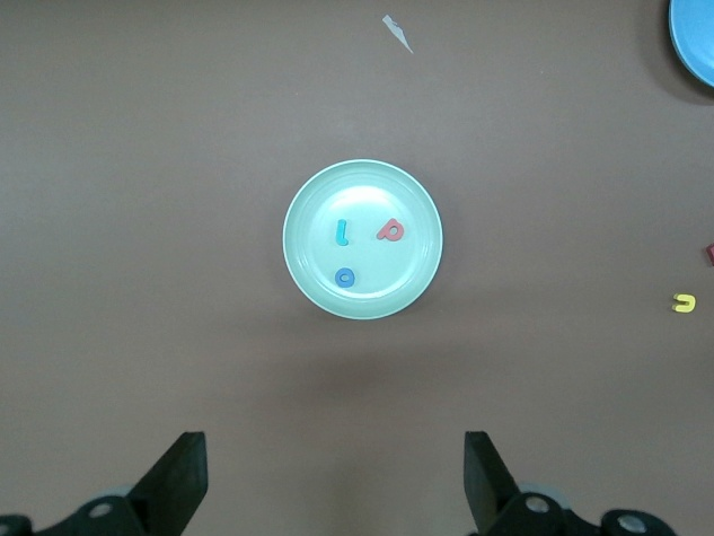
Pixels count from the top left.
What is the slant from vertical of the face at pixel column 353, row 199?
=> 88°
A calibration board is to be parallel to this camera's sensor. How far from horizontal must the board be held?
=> 8°
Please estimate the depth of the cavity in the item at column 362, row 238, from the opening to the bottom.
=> 1.9 centimeters
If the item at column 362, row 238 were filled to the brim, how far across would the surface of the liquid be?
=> 18.5 centimeters
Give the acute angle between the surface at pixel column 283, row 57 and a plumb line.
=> 90°
